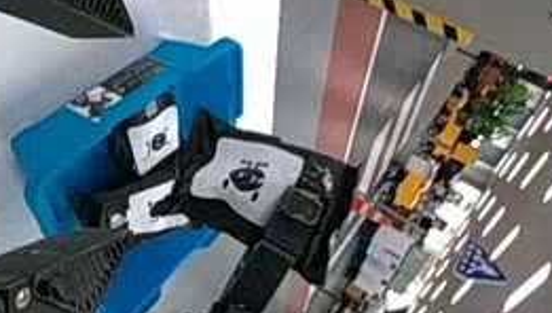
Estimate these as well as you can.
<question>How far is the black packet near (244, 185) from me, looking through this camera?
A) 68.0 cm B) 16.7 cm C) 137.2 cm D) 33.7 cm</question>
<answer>D) 33.7 cm</answer>
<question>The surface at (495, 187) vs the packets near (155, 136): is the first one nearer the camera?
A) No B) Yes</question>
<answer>A) No</answer>
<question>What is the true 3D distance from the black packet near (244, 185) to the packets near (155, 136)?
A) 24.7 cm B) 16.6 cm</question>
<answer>B) 16.6 cm</answer>
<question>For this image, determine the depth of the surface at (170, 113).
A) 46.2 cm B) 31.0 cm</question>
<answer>A) 46.2 cm</answer>
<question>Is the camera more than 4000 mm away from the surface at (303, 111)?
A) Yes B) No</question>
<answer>B) No</answer>
